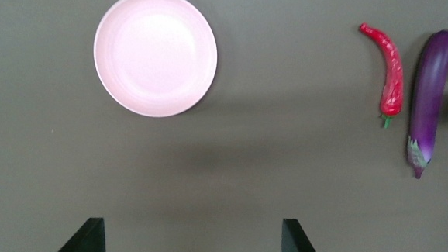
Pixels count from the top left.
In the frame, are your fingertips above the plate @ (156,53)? No.
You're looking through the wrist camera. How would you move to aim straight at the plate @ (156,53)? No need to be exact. About 3 inches to the left and 5 inches up.
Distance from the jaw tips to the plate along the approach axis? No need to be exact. That'd be 13 inches.
